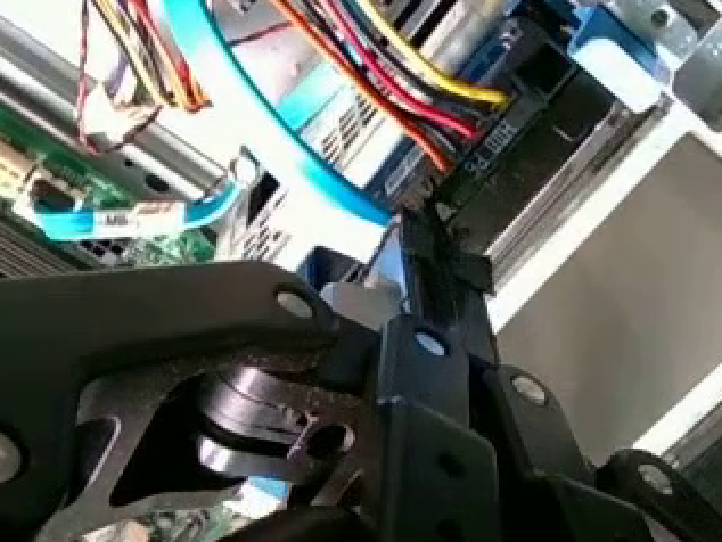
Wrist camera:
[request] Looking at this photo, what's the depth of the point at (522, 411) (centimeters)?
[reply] About 12.3cm
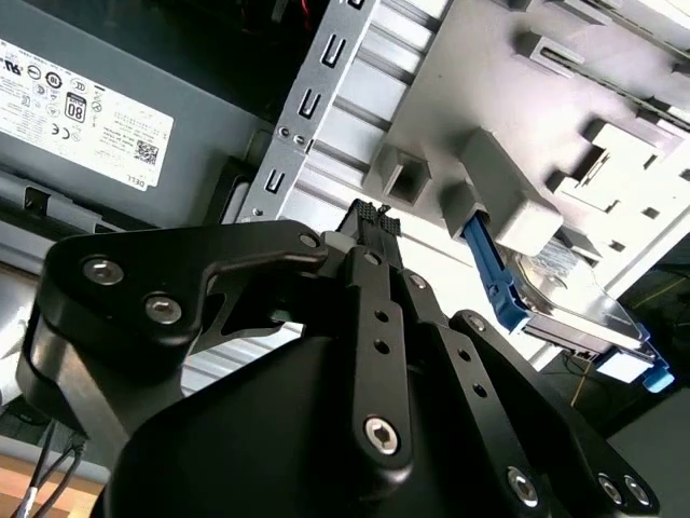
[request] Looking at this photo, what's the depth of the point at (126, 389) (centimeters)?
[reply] About 6.8cm
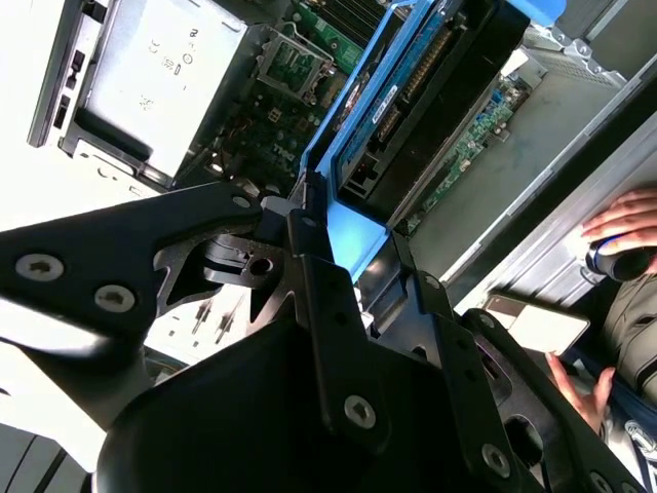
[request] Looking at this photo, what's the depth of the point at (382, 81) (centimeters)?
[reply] About 14.5cm
